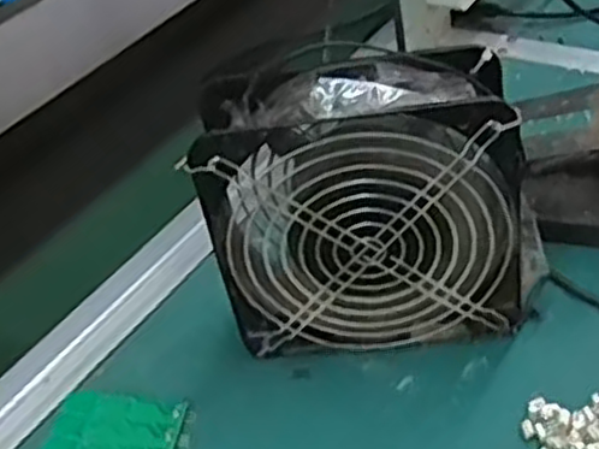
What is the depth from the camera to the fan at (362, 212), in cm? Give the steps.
Edges: (179, 164), (525, 164)
True size across the line of sight ≈ 17.5 cm
Apparent size = 525 - 179 = 346 px
Focal length ≈ 850 px
Depth = focal length * true size / apparent size = 850 * 17.5 / 346 = 43.0 cm
